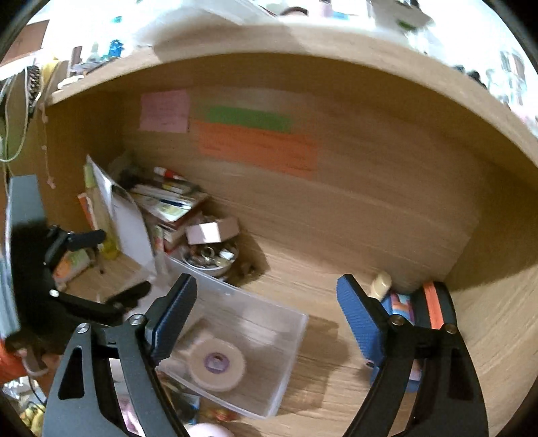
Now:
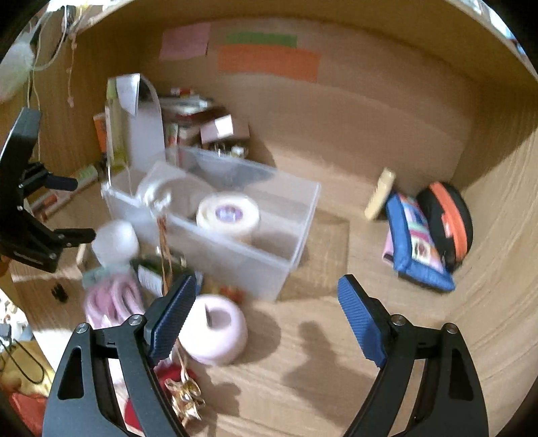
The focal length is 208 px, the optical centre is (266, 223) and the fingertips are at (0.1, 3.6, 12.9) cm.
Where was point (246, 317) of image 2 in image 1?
[235, 432]
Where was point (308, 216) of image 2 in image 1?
[293, 352]
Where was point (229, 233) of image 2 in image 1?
[218, 387]
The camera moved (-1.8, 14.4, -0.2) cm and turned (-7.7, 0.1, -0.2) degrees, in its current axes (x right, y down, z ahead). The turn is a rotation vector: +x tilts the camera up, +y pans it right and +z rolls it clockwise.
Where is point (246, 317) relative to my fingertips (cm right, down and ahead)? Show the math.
In image 1: (235, 432)
Lens distortion: too large to triangulate
Estimated depth ≈ 19.9 cm
Right of the camera ≈ -2.1 cm
Down from the camera ≈ 9.7 cm
Offset = (right, down, depth) - fingertips = (-2.1, 9.7, 19.9) - (0.1, 3.6, 12.9) = (-2.2, 6.1, 7.0) cm
If I closed now, would that point be between the fingertips? no
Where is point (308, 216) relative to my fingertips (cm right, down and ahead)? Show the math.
In image 1: (293, 352)
Lens distortion: too large to triangulate
Estimated depth ≈ 22.2 cm
Right of the camera = (x - centre x) · depth / focal length = (308 - 266) · 22.2 / 208 = 4.5 cm
Down from the camera = (y - centre y) · depth / focal length = (216 - 223) · 22.2 / 208 = -0.7 cm
Offset = (right, down, depth) - fingertips = (4.5, -0.7, 22.2) - (0.1, 3.6, 12.9) = (4.4, -4.3, 9.3) cm
If I closed now, would that point be between the fingertips? no
